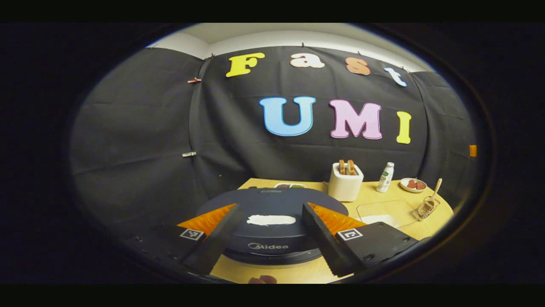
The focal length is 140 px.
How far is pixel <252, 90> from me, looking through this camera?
76.7 cm.

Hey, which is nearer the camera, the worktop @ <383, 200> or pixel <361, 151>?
The worktop @ <383, 200>.

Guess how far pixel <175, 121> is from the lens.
75.5 cm.

